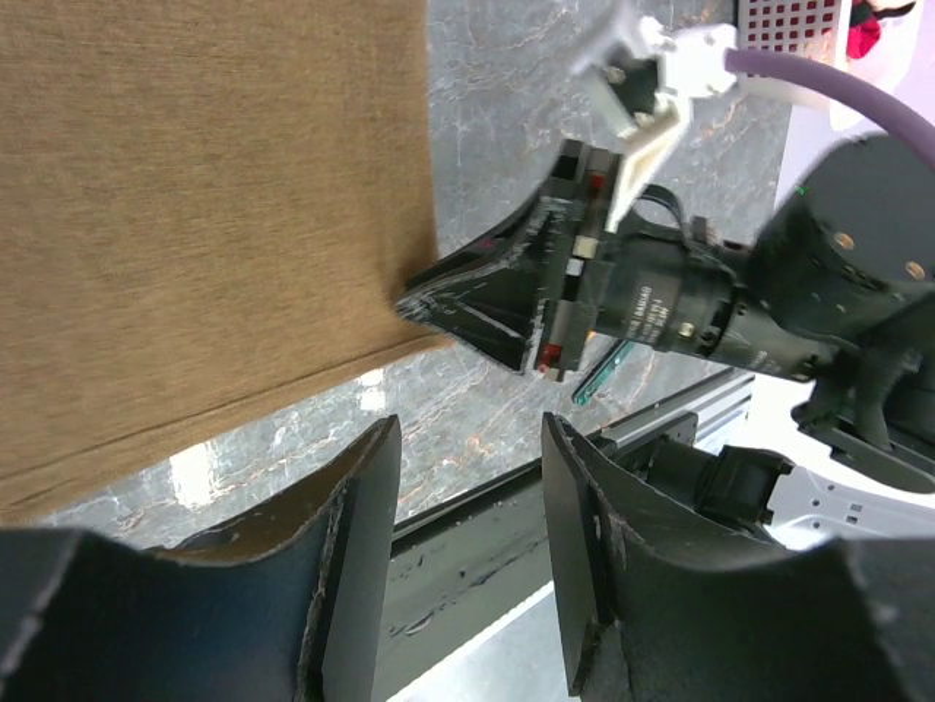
How far would the fingers have to move in a straight line to touch the napkin at pixel (206, 221), in inches? 6.5 inches
